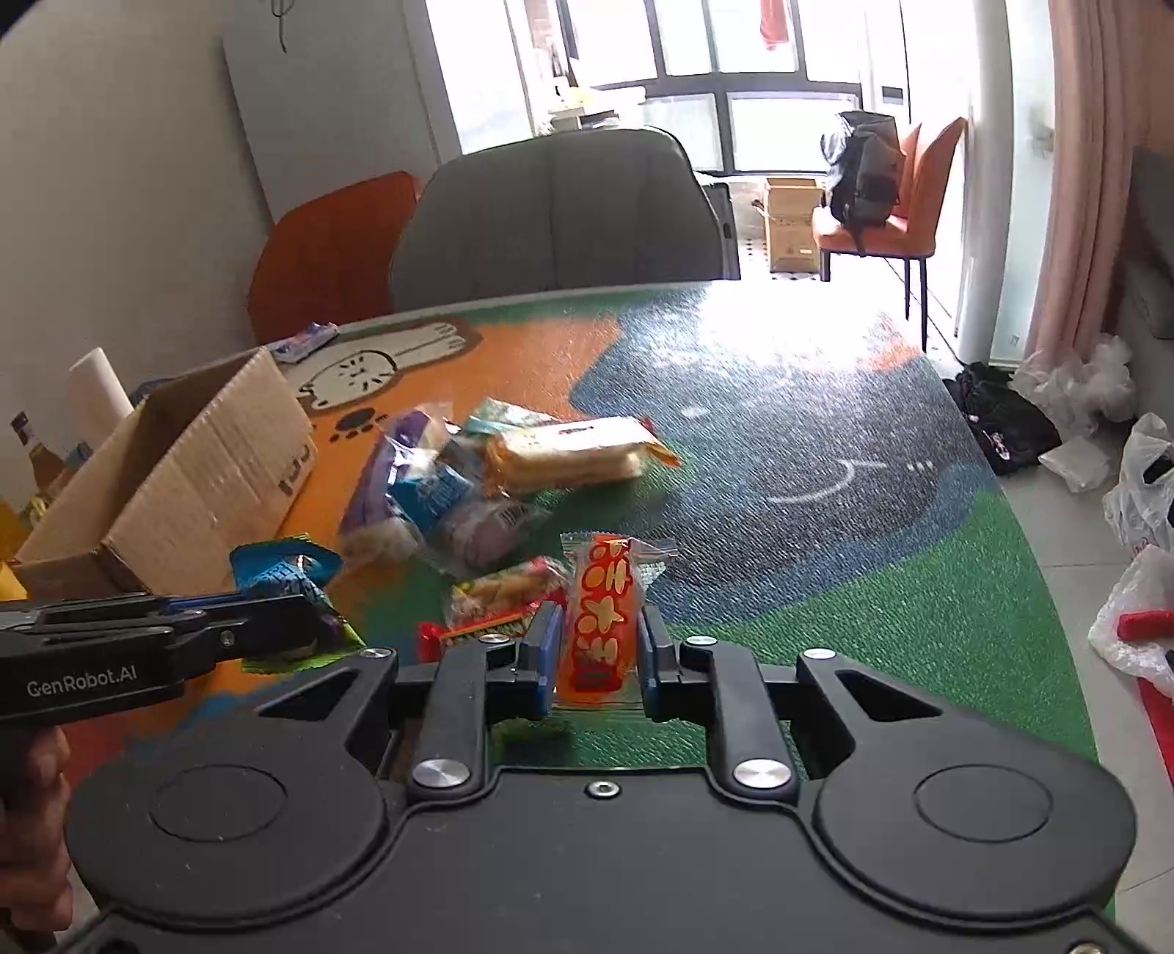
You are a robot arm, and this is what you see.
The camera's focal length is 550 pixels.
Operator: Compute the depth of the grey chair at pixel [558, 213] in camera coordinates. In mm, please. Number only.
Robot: 709
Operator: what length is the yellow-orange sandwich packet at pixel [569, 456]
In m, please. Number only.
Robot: 0.100
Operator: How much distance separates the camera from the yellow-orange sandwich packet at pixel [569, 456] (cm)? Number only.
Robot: 28.9
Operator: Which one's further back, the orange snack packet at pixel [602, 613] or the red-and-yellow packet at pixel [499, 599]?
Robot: red-and-yellow packet
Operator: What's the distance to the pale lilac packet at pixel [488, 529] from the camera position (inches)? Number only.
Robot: 10.5
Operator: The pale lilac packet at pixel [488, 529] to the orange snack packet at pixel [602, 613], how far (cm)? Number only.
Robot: 14.3
